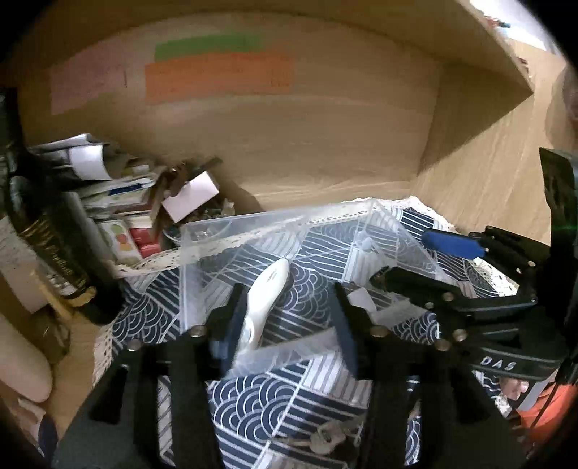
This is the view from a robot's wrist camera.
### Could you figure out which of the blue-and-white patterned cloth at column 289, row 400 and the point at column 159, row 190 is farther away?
the point at column 159, row 190

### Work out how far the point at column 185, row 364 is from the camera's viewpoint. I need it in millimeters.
60 mm

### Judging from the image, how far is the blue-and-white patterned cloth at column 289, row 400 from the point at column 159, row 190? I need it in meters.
0.269 m

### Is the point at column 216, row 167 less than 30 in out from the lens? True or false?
true

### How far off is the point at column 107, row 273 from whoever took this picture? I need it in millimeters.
207 mm

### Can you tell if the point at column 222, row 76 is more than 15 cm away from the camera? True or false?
true

